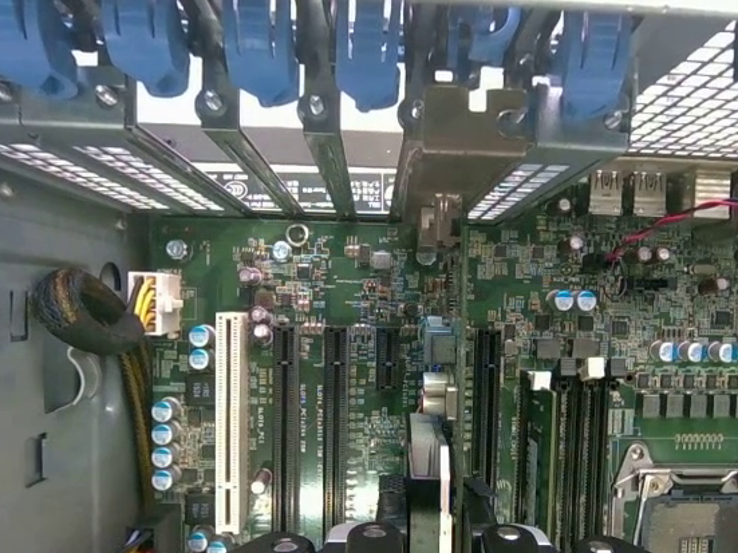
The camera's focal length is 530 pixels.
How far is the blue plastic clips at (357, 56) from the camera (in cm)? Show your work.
True size ~ 1.1 cm
Endpoints: (335, 56), (398, 56)
Size in pixels = 398 - 335 = 63 px
Depth = focal length * true size / size in pixels = 530 * 1.1 / 63 = 9.3 cm
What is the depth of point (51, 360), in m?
0.159
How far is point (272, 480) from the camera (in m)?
0.214
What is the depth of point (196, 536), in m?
0.211
